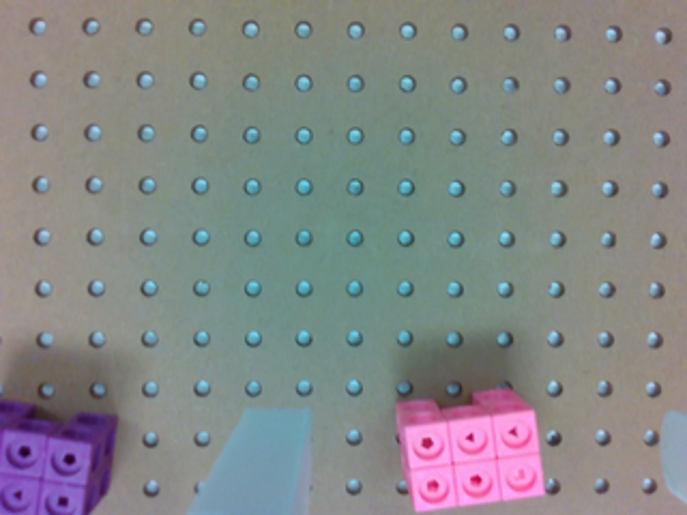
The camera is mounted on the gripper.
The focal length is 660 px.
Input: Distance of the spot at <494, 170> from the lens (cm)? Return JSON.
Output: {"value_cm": 33}
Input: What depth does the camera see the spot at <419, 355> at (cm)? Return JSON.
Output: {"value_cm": 33}
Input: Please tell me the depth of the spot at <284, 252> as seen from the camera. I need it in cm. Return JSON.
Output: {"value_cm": 33}
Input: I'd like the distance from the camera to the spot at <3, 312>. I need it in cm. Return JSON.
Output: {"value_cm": 32}
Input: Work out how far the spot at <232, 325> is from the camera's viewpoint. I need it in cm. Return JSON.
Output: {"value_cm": 33}
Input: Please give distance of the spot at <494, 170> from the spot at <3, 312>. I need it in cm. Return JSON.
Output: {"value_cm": 25}
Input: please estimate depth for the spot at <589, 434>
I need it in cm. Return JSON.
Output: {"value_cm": 34}
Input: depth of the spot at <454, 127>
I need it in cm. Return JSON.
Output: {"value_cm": 33}
